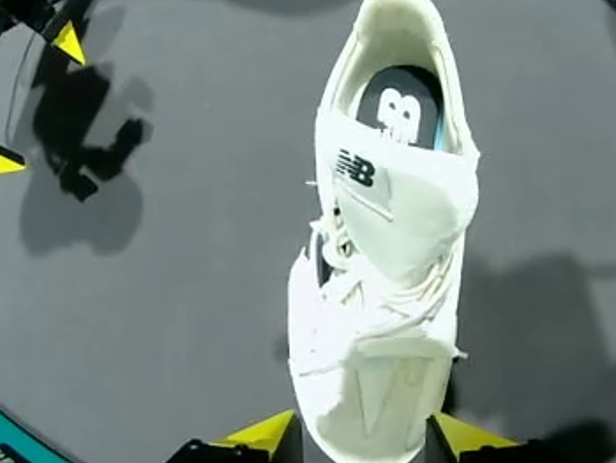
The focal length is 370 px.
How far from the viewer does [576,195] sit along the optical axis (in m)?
0.24

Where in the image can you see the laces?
[394, 320]

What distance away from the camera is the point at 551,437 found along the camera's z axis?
20.3cm

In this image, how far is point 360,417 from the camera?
18.4 centimetres

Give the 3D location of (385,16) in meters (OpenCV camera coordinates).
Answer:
(0.038, -0.125, 0.187)

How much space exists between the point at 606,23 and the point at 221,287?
1.562ft

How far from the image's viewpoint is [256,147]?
0.988ft

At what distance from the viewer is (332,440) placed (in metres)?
0.19

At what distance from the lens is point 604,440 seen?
190 millimetres

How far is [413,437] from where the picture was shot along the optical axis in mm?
178

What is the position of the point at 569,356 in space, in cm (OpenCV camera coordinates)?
(19.1, 8.9, 21.5)

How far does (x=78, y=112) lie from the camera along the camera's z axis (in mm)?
366

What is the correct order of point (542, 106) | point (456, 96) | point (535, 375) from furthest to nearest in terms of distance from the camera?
point (542, 106) → point (535, 375) → point (456, 96)

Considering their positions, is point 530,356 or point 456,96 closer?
point 456,96

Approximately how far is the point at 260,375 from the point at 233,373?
0.070 feet

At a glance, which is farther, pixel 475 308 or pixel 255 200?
pixel 255 200

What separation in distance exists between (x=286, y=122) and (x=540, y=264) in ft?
0.75

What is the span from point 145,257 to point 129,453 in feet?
0.57
